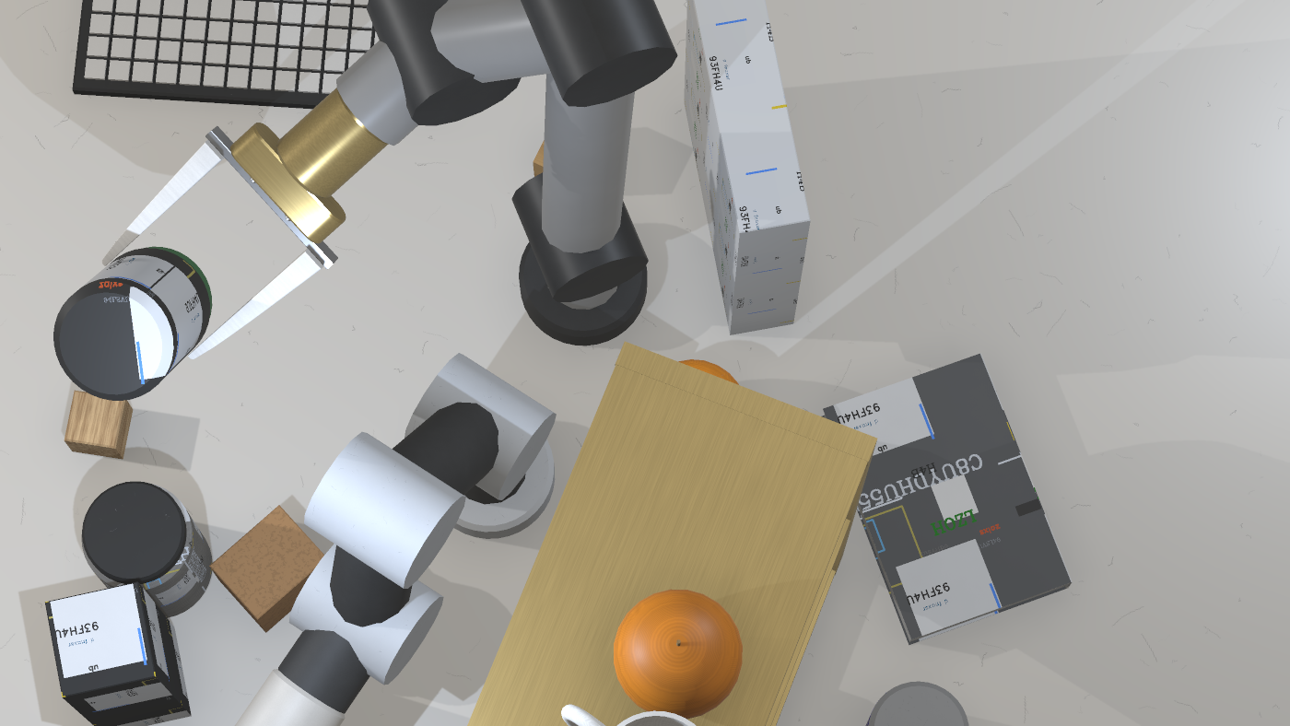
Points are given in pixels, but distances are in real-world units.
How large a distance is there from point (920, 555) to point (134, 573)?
595 millimetres

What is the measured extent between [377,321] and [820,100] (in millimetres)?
396

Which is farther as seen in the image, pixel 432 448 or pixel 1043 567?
pixel 1043 567

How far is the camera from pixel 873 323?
2.624m

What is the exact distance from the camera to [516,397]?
2.409 metres

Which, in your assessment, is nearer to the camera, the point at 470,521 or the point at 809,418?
the point at 809,418

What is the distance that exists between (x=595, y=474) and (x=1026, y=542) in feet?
1.629

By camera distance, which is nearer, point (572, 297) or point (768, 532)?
point (768, 532)

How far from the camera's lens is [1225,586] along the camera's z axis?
2.572 metres

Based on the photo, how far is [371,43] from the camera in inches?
105.02

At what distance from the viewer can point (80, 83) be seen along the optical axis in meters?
2.659

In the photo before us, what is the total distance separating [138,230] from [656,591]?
0.427m

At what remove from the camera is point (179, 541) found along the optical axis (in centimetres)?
243.5

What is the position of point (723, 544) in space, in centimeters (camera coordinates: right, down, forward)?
(5.1, 11.8, 217.3)

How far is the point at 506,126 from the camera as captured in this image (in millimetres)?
2665

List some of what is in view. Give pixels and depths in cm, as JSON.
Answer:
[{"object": "book", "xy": [950, 501], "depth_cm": 256.2}, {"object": "jar", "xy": [133, 322], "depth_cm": 219.7}]

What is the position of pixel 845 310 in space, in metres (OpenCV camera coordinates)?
(0.158, -0.041, 2.627)

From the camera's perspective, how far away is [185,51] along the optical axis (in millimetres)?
2663
